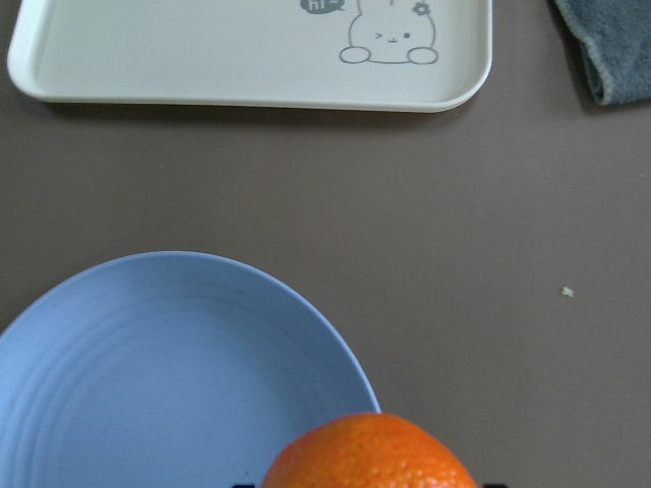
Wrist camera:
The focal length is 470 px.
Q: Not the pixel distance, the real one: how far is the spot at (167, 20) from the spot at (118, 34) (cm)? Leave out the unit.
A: 3.4
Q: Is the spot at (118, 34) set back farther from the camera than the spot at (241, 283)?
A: yes
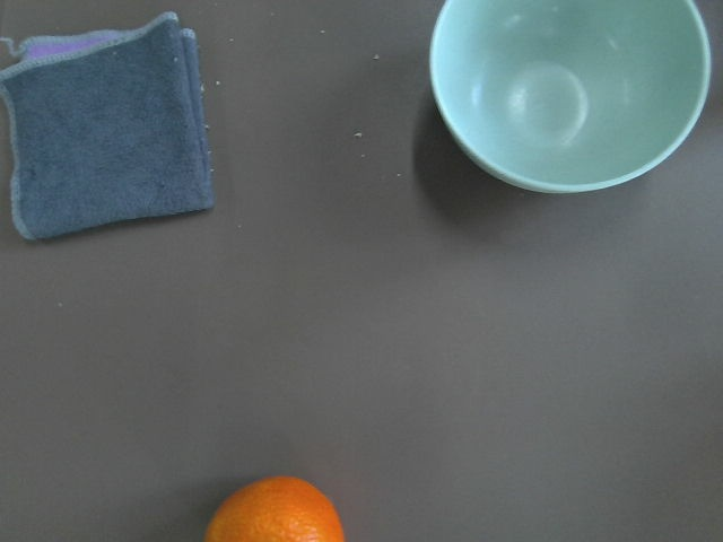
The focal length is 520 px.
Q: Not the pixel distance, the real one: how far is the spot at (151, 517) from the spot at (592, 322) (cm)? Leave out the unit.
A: 28.2
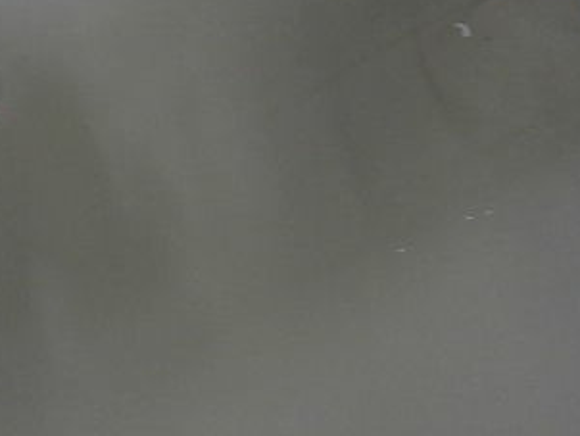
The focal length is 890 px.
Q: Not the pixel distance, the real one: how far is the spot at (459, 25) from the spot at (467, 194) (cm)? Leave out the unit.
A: 7.9
